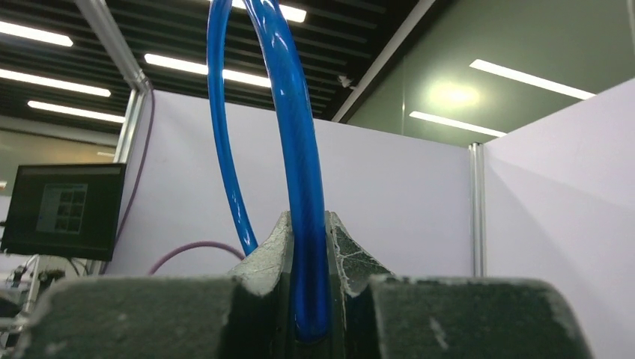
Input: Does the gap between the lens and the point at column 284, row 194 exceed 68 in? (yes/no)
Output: no
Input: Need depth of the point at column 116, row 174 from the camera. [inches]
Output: It's about 26.7 in away.
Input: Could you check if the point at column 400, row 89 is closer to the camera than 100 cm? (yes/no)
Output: no
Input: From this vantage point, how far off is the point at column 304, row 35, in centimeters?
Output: 227.3 cm from the camera.
